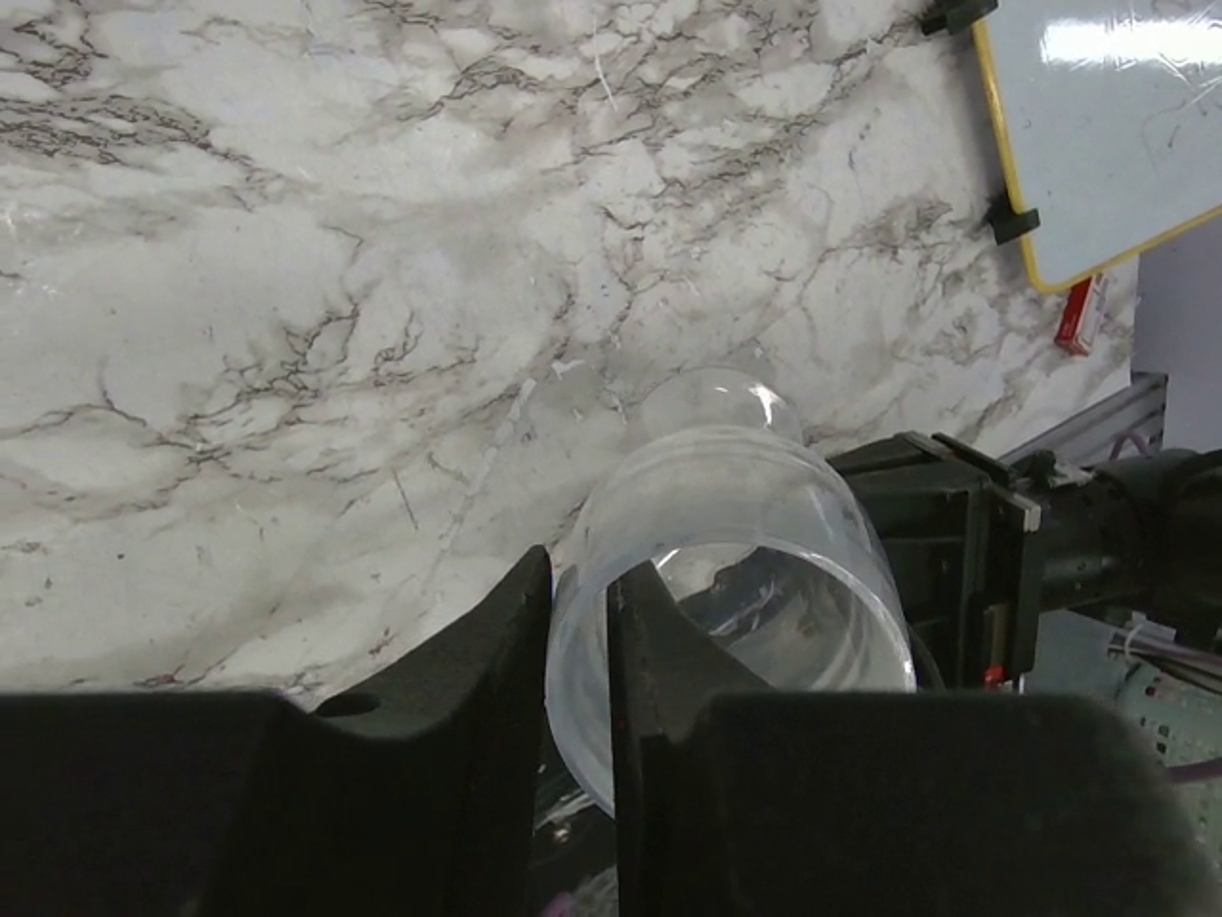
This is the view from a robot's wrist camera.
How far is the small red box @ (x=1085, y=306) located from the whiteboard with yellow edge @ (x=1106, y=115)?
17.8 cm

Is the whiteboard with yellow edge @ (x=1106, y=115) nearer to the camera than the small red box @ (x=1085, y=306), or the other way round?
the whiteboard with yellow edge

